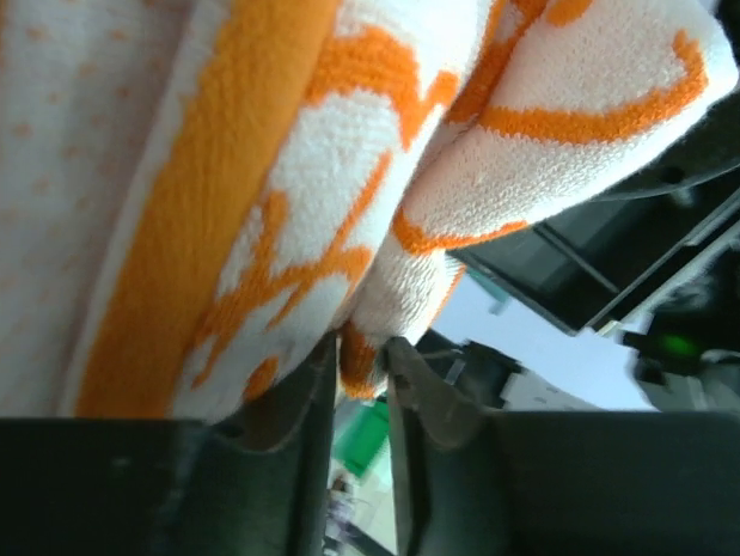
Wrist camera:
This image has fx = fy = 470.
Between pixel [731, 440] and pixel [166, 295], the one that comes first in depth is pixel [731, 440].
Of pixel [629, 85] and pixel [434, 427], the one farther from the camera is pixel [629, 85].
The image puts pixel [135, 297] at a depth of 7.5 cm.
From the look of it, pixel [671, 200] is 16.7 cm from the camera.
